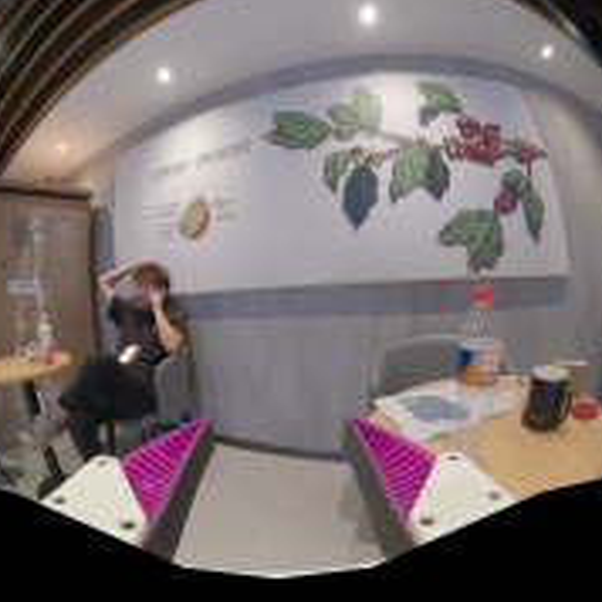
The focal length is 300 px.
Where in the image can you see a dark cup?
[549, 400]

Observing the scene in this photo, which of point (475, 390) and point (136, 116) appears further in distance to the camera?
point (136, 116)

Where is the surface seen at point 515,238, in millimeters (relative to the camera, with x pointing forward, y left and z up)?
(1192, -1116, 328)

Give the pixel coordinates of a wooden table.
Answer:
(529,461)

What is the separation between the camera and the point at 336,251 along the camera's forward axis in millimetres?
1454

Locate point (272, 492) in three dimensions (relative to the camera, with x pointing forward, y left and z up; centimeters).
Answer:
(131.5, 13.2, -100.1)

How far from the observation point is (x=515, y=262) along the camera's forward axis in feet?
3.952

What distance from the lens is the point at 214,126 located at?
1561mm

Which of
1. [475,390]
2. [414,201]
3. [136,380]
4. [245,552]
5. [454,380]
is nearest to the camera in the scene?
[475,390]

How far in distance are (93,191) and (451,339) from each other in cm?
277.0

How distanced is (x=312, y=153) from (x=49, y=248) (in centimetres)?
187.6

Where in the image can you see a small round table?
[25, 366]

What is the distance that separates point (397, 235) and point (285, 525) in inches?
57.74

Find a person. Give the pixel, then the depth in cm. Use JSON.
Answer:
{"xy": [130, 346], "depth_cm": 148.8}

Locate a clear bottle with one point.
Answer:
(481, 339)

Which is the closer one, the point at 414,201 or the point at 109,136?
the point at 414,201

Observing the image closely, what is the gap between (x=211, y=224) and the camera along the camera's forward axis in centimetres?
161.9

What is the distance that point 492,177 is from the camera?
119.4cm

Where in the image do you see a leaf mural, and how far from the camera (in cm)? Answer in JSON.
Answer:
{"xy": [407, 157], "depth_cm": 131.1}

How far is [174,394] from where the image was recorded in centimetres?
146.1

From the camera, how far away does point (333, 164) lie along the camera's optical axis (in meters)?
1.414

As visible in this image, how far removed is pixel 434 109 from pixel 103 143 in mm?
2463

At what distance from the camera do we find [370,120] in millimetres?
1335
